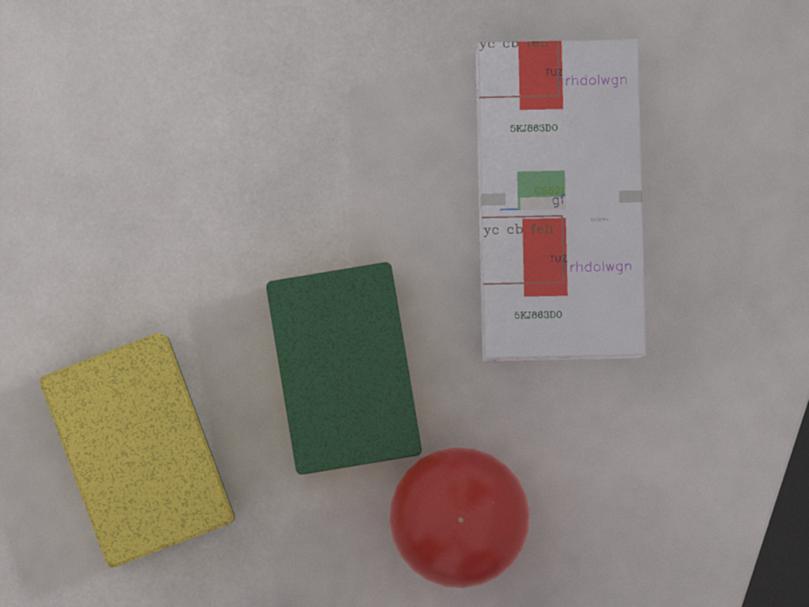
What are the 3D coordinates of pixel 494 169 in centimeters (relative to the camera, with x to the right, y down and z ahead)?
(4.8, -7.2, 148.2)

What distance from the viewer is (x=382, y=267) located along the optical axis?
150.5 cm

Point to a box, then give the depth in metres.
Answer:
(560, 200), 1.481 metres

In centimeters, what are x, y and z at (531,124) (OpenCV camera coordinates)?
(6.8, -9.6, 148.3)

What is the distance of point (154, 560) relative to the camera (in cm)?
153.1

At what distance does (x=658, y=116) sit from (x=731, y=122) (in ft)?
0.133

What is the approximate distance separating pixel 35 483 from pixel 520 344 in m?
0.282

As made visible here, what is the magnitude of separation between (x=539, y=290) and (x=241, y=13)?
0.234 m

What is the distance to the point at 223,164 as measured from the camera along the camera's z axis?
1.542 metres

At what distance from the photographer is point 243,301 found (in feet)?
5.046

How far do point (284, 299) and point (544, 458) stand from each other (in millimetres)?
170

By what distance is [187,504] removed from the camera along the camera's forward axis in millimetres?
1498

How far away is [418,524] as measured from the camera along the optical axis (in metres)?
1.468

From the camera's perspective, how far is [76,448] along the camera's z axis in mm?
1499

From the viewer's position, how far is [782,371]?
1.535m
